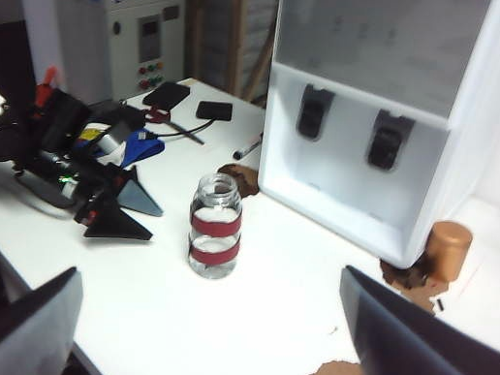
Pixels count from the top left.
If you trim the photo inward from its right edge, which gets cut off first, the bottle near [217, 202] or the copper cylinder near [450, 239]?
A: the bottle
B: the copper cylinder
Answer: B: the copper cylinder
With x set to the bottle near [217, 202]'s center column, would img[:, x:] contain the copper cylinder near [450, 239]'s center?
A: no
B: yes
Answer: B: yes
